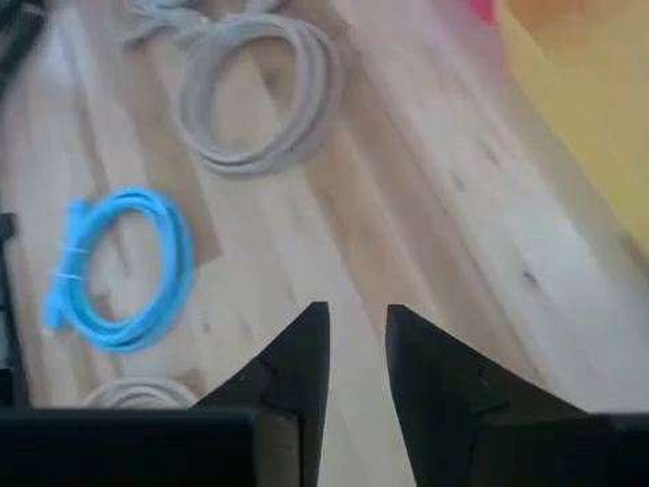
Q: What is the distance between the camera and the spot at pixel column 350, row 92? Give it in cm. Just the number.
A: 34.1
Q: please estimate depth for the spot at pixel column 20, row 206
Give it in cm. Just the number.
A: 45.3
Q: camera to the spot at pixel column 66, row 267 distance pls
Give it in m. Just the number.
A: 0.386
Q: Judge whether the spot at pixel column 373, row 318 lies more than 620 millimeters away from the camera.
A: No
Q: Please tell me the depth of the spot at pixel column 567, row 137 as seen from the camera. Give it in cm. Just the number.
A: 26.5
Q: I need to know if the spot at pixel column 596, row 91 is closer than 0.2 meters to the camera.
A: No
